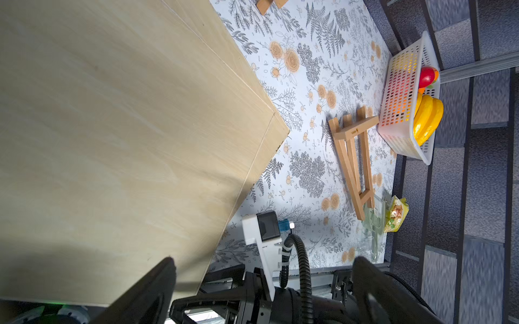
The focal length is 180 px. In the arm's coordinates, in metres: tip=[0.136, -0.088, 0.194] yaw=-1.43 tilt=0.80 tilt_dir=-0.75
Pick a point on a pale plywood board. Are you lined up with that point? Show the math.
Pale plywood board: pixel (139, 137)
Spot straight below the gripper: (177, 203)
Error right in the image ≈ -0.039 m
Error up in the image ≈ 0.074 m
Image right, in the arm's axes = (cos(yaw), sin(yaw)) = (cos(-1.43), sin(-1.43)) = (0.140, -0.990)
Image up, in the arm's axes = (-sin(yaw), cos(yaw)) = (0.990, 0.140)
Move = error right × image right + error up × image up = -0.039 × (0.140, -0.990) + 0.074 × (0.990, 0.140) = (0.068, 0.049) m
Target = tip + move = (0.136, -0.088) + (0.068, 0.049) = (0.204, -0.039) m
Length of the move = √(0.068² + 0.049²) = 0.084 m
Lined up (within 0.02 m)? 0.084 ≥ 0.02, so no
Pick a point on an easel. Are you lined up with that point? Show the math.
Easel: pixel (345, 135)
Spot straight below the gripper: (177, 203)
Error right in the image ≈ 0.334 m
Error up in the image ≈ 0.100 m
Image right, in the arm's axes = (cos(yaw), sin(yaw)) = (cos(-1.43), sin(-1.43)) = (0.140, -0.990)
Image up, in the arm's axes = (-sin(yaw), cos(yaw)) = (0.990, 0.140)
Move = error right × image right + error up × image up = 0.334 × (0.140, -0.990) + 0.100 × (0.990, 0.140) = (0.146, -0.317) m
Target = tip + move = (0.136, -0.088) + (0.146, -0.317) = (0.282, -0.405) m
Length of the move = √(0.146² + (-0.317)²) = 0.349 m
Lined up (within 0.02 m)? 0.349 ≥ 0.02, so no
